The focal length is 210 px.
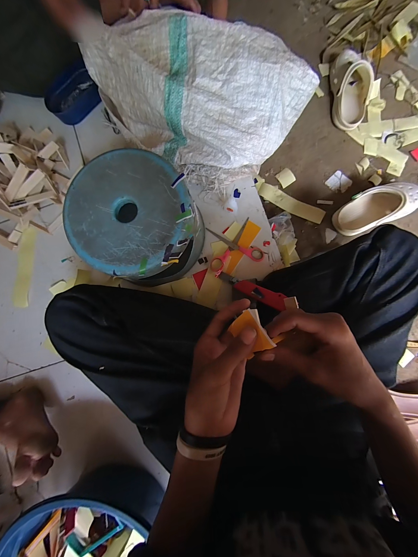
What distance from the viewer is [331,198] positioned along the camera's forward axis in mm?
614

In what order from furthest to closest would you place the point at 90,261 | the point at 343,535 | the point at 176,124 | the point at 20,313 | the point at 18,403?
the point at 20,313 → the point at 18,403 → the point at 176,124 → the point at 90,261 → the point at 343,535

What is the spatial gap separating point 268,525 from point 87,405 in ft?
1.61

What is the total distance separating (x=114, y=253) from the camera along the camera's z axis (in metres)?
0.36

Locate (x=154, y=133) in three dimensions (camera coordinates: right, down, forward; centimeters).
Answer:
(-12.1, -32.2, 47.3)

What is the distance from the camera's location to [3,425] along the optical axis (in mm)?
444

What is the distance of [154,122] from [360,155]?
61.4 centimetres

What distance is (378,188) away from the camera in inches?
21.40

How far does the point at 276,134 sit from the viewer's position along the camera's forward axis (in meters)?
0.45

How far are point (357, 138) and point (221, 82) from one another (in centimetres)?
50.8

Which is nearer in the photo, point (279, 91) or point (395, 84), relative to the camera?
point (279, 91)

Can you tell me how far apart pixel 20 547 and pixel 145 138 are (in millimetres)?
868

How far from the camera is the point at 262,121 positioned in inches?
16.91

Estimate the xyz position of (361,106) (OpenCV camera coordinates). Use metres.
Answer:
(0.458, -0.518, 0.640)

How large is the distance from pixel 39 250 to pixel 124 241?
12.83 inches

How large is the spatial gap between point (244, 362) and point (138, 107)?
0.51m

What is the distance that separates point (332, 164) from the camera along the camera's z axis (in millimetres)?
642

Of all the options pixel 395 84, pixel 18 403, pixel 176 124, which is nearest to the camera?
pixel 176 124

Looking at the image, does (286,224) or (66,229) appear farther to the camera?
(286,224)

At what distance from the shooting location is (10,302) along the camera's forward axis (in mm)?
548

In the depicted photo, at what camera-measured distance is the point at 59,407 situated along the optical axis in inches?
20.40

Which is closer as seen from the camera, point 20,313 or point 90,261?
point 90,261

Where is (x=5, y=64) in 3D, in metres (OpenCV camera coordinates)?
(-0.491, -0.516, 0.512)
